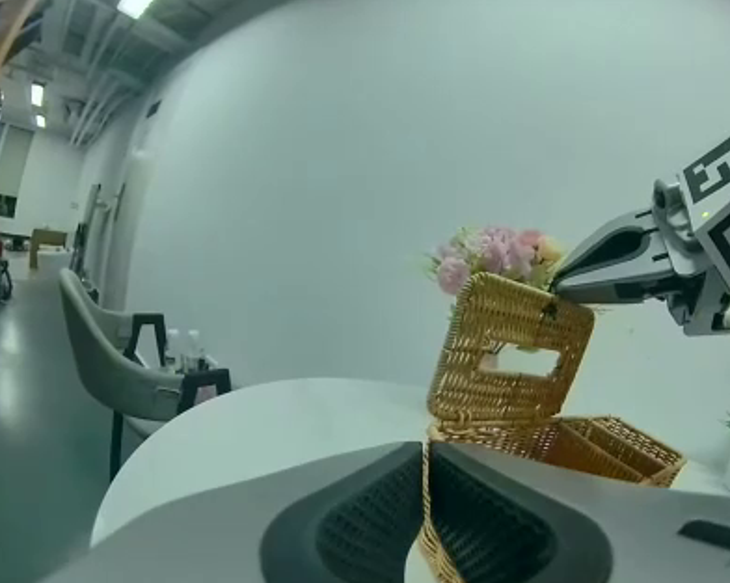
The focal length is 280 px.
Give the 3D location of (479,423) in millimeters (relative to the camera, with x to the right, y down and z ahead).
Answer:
(103, 125, 231)

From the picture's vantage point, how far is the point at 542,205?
1.692 feet

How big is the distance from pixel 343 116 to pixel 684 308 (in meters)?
0.968

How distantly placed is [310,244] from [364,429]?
61.1 cm

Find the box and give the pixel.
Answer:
(604, 447)

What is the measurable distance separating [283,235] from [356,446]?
0.743m

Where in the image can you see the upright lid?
(509,360)

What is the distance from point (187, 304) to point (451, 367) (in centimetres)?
133.4

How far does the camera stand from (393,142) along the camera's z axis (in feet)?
2.395

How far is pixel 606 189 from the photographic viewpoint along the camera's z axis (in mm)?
443

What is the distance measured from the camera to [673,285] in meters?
0.135

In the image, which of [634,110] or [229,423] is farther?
[634,110]

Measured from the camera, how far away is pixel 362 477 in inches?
2.98

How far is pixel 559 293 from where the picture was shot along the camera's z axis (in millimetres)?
214

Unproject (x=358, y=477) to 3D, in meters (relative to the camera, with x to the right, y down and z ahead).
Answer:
(-0.004, 0.056, 0.076)

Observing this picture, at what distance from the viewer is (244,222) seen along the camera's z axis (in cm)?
103.6

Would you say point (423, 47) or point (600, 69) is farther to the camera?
point (423, 47)

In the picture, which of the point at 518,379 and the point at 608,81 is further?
the point at 608,81

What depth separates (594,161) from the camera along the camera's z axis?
0.457 meters
